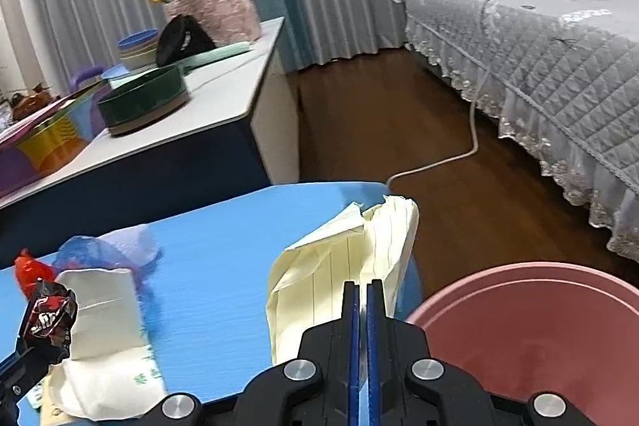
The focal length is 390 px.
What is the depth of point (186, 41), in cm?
74.6
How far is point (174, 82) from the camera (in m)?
0.494
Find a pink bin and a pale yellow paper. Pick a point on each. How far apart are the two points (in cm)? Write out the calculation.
Pink bin: pixel (529, 328), depth ≈ 34.4 cm
Pale yellow paper: pixel (356, 245), depth ≈ 15.1 cm
Difference across the image ≈ 19.9 cm
Depth difference = 34.4 - 15.1 = 19.3 cm
Distance = √(difference across the image² + depth difference²) = √(19.9² + 19.3²) = 27.7 cm
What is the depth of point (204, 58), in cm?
78.4
